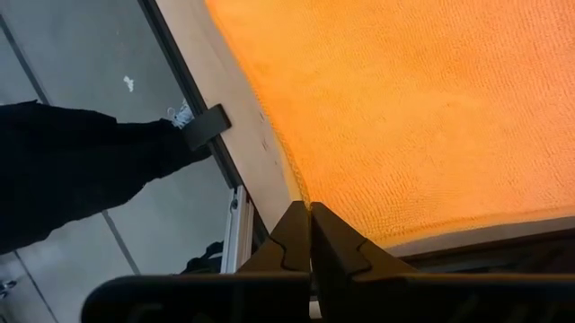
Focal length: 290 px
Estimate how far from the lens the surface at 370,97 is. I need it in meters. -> ~0.225 m
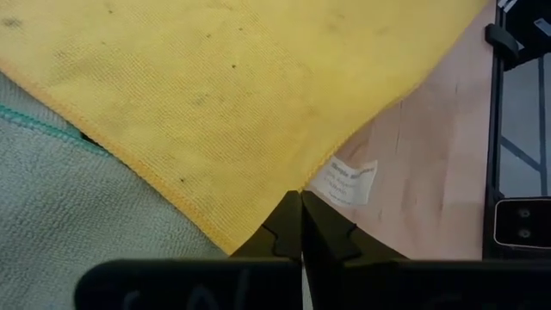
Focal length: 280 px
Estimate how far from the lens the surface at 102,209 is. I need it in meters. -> ~0.131 m
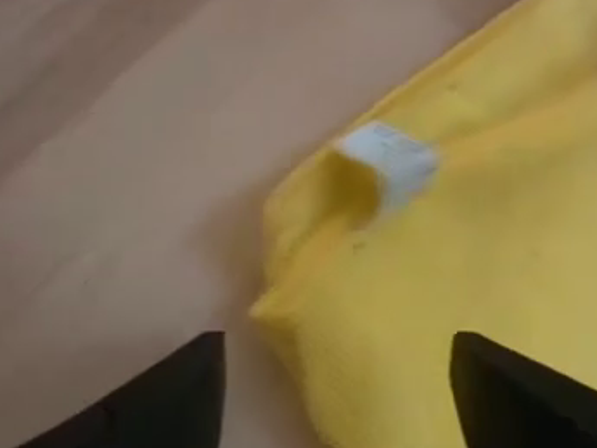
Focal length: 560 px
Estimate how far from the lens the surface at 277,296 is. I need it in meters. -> ~0.119 m
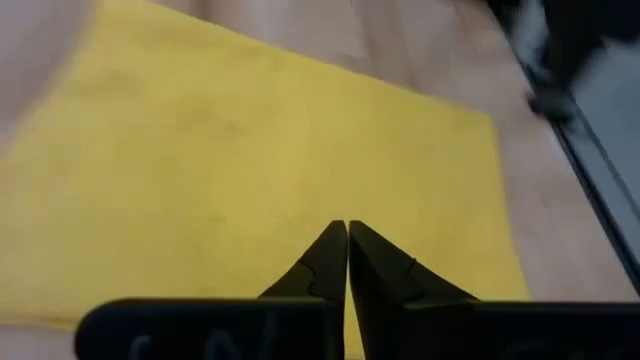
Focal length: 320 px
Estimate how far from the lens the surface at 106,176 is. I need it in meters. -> ~0.158 m
